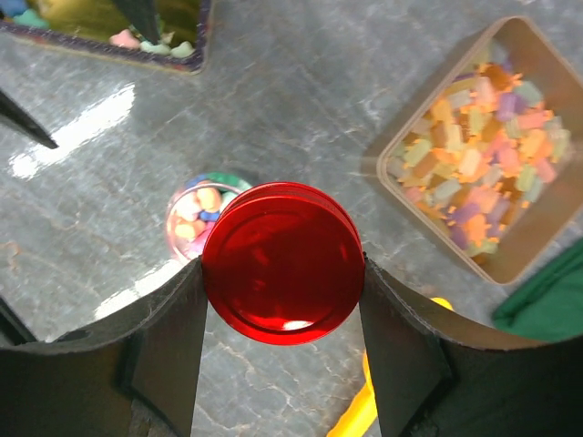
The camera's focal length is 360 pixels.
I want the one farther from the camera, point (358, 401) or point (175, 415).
Point (358, 401)

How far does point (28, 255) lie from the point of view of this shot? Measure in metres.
Approx. 0.337 meters

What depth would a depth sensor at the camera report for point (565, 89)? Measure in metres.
Approx. 0.333 meters

